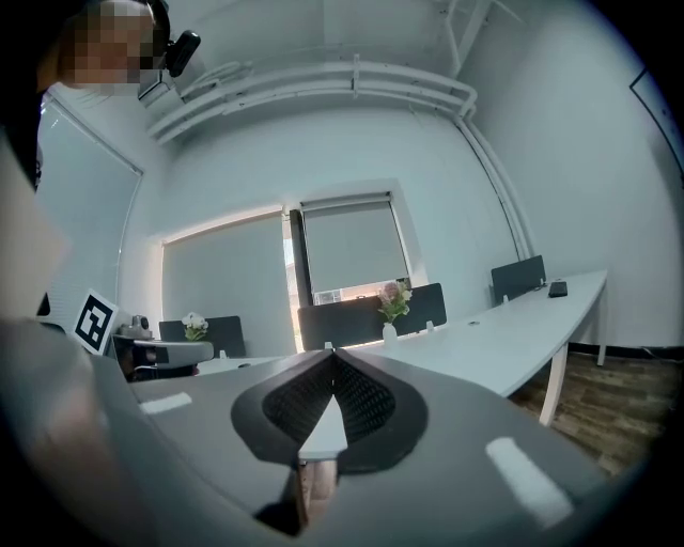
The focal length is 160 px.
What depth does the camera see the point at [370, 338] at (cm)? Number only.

77.1

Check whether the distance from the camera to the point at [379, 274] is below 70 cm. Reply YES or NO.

NO

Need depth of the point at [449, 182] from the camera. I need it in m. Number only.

1.041

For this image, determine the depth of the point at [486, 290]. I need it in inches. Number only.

36.1

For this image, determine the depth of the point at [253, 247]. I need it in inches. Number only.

41.5

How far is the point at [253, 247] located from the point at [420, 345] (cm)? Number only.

116.4

